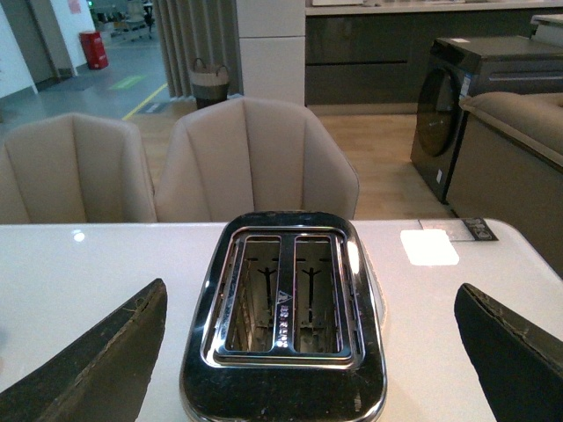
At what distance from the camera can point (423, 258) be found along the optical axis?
628 mm

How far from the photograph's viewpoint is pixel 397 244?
66.1cm

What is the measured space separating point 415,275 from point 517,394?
551 mm

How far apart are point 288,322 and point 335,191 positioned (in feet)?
2.064

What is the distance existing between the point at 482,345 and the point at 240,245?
29.5 centimetres

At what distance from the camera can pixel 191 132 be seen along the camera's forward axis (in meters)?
0.830

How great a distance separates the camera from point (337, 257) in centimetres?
34.4

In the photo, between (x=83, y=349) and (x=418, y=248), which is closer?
(x=83, y=349)

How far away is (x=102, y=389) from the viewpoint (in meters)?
0.070

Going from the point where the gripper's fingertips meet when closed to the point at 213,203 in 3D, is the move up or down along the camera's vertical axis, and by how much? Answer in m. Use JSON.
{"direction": "up", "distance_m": 0.052}

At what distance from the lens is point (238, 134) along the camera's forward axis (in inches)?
34.80

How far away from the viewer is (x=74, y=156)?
0.856 meters

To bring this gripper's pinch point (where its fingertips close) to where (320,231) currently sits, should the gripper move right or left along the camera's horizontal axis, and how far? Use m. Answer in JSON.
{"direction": "right", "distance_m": 0.034}

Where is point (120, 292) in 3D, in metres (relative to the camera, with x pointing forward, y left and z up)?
(0.577, 0.267, -0.128)

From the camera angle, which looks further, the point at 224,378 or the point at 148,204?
the point at 148,204

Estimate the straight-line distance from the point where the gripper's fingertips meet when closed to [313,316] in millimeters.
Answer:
354

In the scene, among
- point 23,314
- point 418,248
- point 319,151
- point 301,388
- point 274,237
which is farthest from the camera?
point 319,151

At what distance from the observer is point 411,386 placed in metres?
0.424

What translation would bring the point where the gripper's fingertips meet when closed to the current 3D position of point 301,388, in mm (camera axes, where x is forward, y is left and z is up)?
(130, -5, -92)

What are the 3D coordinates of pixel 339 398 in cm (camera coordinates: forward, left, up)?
(22.4, -3.8, -11.8)

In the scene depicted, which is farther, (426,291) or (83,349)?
(426,291)

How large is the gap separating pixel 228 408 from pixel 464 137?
1965 millimetres

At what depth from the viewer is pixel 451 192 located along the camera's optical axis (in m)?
2.019

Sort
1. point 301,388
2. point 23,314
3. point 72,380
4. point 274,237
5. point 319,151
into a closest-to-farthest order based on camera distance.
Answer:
point 72,380 → point 301,388 → point 274,237 → point 23,314 → point 319,151

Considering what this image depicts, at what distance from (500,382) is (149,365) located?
86 millimetres

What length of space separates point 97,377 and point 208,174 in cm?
81.5

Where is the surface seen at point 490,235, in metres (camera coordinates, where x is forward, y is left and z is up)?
(0.678, -0.408, -0.039)
